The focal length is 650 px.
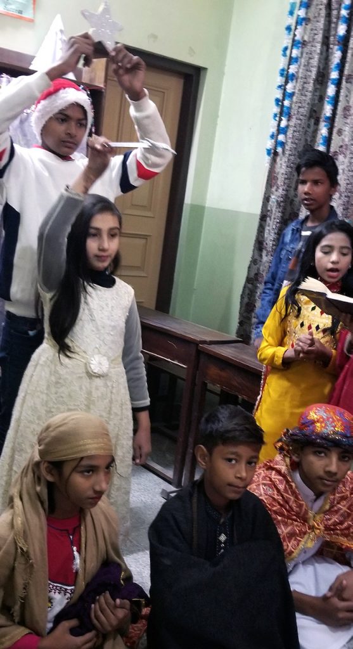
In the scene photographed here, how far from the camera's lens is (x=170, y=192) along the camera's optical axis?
182 inches

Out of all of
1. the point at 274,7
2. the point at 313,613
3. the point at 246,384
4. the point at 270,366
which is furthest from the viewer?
the point at 274,7

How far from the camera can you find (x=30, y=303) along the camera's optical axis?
210 centimetres

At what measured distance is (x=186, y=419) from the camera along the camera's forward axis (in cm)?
312

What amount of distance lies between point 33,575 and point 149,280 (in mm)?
3400

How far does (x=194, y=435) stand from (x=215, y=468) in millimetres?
1609

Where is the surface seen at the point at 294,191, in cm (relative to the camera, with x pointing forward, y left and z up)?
(369, -67, 75)

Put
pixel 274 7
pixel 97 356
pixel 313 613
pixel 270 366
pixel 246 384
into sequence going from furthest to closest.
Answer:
1. pixel 274 7
2. pixel 246 384
3. pixel 270 366
4. pixel 97 356
5. pixel 313 613

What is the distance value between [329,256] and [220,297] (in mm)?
2416

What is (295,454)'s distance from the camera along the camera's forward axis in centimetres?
178

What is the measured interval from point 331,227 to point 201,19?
273 centimetres

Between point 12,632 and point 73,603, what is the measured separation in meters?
0.15

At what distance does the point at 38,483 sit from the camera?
1.40 meters

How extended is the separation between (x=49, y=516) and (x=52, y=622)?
0.22m

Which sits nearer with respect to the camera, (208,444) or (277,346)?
(208,444)

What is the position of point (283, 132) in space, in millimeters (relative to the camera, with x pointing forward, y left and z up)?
(3641, -598, 1070)

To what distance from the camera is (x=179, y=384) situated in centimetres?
471

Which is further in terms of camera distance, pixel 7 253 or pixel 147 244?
pixel 147 244

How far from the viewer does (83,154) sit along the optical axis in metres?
2.76

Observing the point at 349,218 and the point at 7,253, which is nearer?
the point at 7,253

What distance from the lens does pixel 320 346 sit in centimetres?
207

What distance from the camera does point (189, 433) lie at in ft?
10.3

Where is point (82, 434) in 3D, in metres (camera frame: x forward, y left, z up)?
(1.39, 0.20, -0.23)
